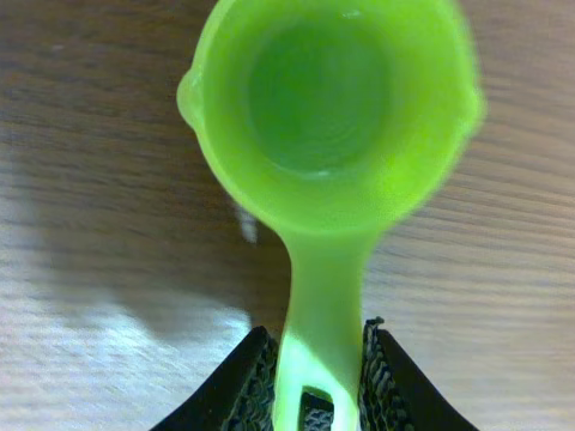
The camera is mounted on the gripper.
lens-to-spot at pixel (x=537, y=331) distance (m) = 0.13
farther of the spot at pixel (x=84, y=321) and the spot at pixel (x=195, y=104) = spot at pixel (x=84, y=321)
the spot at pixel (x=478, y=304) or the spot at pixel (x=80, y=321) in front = spot at pixel (x=80, y=321)
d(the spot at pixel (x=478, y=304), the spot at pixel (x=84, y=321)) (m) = 0.11
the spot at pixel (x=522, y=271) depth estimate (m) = 0.12
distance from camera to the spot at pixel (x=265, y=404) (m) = 0.09
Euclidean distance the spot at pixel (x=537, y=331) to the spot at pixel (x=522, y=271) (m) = 0.03
